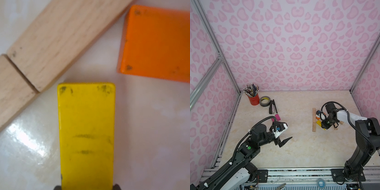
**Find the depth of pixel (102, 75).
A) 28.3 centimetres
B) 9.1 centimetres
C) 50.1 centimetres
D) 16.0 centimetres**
B) 9.1 centimetres

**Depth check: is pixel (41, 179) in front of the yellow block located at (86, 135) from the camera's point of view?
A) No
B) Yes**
A) No

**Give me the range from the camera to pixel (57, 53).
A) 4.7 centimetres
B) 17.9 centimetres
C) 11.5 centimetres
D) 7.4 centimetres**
D) 7.4 centimetres

